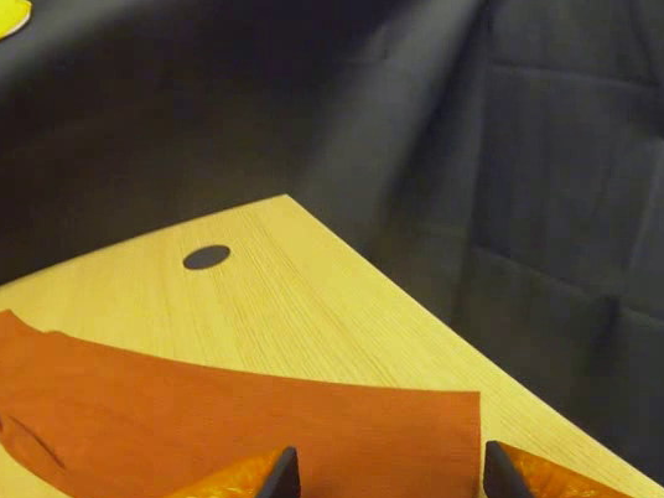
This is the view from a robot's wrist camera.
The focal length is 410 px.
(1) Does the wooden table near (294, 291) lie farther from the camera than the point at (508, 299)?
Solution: No
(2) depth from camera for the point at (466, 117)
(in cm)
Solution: 62.0 centimetres
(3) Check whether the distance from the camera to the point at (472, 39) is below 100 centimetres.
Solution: Yes
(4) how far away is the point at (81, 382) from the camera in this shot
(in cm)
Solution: 25.4 centimetres
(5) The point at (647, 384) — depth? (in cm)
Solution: 43.9 centimetres
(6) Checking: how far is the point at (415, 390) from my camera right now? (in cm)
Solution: 22.0 centimetres
